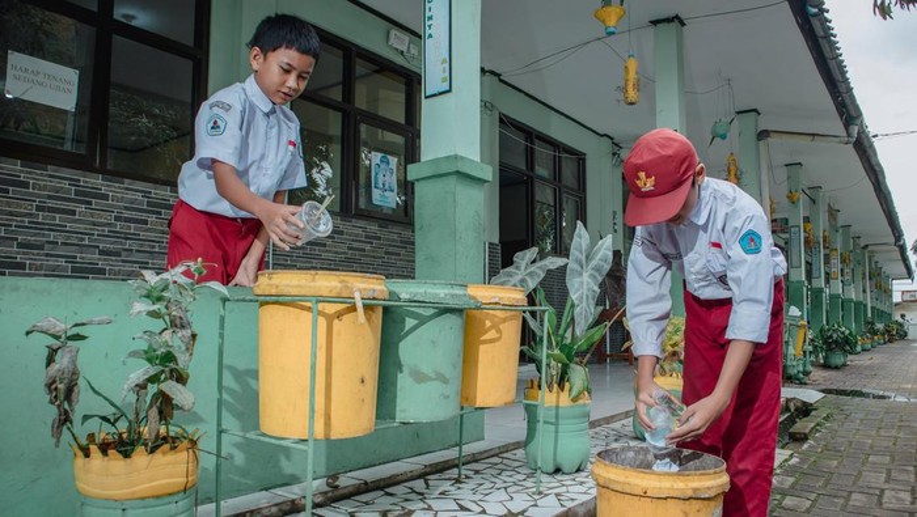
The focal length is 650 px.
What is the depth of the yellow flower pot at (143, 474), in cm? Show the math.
Endpoints: (73, 473), (198, 467)
True span: about 34.1 cm
Span in pixels = sqrt((198 - 73)^2 + (473 - 467)^2) = 125 px
Distance = focal length * true span / span in pixels = 650 * 34.1 / 125 = 177.3 cm
